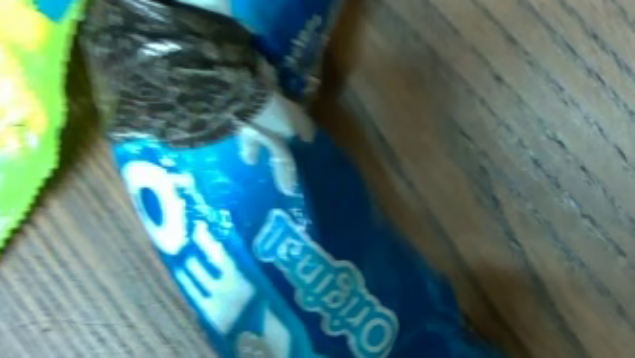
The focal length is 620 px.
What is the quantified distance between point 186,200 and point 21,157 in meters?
0.05

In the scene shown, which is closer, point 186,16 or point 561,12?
point 186,16

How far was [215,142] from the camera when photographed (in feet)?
0.33

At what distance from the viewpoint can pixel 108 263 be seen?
14.9 centimetres

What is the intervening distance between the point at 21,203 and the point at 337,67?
78 mm

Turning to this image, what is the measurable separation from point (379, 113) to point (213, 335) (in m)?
0.06

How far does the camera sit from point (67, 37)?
0.389 ft

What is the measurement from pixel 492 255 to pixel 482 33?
4.8 centimetres

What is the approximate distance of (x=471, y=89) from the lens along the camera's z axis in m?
0.13

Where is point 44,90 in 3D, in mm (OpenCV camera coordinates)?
(-54, -17, 126)

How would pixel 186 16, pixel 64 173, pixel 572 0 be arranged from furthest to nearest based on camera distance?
pixel 64 173, pixel 572 0, pixel 186 16

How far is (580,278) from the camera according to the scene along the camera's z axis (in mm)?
131

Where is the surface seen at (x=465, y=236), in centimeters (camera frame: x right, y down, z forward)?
(3.3, 1.3, 13.5)

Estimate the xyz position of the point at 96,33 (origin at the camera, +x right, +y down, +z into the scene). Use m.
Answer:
(-0.035, -0.023, 0.101)

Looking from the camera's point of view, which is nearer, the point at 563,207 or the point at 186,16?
the point at 186,16

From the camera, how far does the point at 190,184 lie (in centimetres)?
10.5

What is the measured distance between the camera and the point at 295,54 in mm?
104

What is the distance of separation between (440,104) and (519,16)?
0.081ft

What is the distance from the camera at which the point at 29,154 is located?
0.451 ft

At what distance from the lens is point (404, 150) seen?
135 mm

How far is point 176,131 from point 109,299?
0.07 meters

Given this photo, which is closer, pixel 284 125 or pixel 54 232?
pixel 284 125

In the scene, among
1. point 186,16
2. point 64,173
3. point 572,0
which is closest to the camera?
point 186,16
